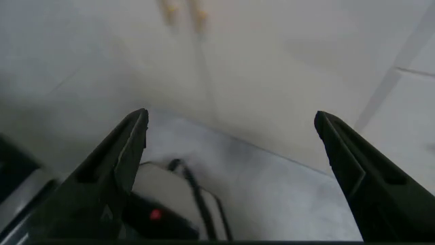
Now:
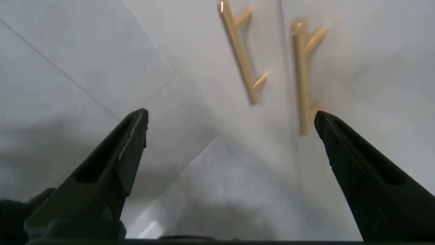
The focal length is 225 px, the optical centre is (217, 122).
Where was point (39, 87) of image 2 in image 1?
out of view
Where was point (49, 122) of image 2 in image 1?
out of view
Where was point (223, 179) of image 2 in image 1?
[157, 138]
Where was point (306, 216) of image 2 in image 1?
[226, 143]
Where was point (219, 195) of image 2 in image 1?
[157, 151]
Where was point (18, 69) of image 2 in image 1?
out of view
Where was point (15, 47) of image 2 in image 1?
out of view
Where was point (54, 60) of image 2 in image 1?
out of view
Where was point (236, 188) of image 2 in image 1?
[170, 141]
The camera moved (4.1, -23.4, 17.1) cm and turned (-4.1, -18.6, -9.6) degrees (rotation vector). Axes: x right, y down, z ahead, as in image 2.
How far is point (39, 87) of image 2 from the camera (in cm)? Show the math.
Match in image 1: out of view, so can't triangulate
Estimated depth ≈ 48.2 cm
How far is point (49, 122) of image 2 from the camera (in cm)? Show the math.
Match in image 1: out of view, so can't triangulate
Estimated depth ≈ 52.8 cm
